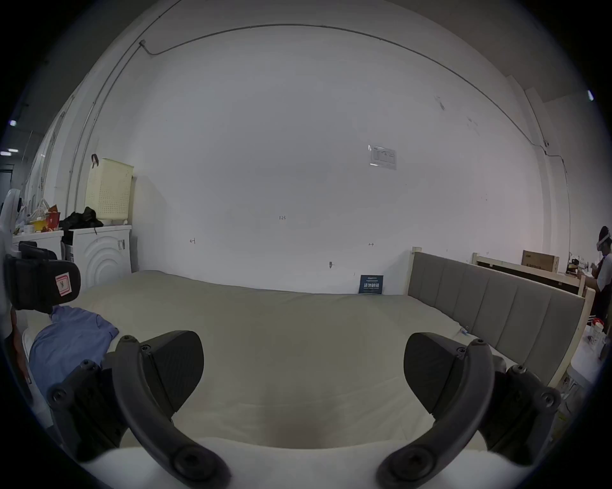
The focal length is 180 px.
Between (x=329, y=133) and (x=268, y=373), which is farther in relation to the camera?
(x=329, y=133)

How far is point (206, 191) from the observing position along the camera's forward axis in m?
1.10

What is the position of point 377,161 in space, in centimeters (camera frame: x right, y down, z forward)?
(50.2, -59.1, 112.8)

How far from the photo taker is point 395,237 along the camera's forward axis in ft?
3.85

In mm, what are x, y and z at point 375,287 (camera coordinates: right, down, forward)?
(492, 300, 1198)

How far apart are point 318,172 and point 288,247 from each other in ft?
1.74

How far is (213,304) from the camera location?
2.565 feet

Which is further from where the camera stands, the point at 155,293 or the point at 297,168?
the point at 297,168

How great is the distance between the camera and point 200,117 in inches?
40.75

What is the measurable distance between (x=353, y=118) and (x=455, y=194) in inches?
41.41

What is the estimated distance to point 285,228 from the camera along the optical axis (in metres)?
1.14

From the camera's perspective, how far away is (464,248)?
3.969ft

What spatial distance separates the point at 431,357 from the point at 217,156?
1.40 metres

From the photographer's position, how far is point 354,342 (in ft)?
1.93

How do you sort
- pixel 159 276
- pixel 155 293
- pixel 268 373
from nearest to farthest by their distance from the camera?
pixel 268 373 < pixel 155 293 < pixel 159 276

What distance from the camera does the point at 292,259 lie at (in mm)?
1159

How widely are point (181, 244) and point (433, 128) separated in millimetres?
2250

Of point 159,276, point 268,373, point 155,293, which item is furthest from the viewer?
point 159,276

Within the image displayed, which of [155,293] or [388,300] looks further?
[388,300]

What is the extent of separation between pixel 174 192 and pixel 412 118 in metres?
1.98

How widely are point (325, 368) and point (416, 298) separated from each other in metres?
0.85

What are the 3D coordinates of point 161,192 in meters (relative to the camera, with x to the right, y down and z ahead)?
(-1.128, -0.411, 1.076)

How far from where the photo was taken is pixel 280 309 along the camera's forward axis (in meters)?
0.84
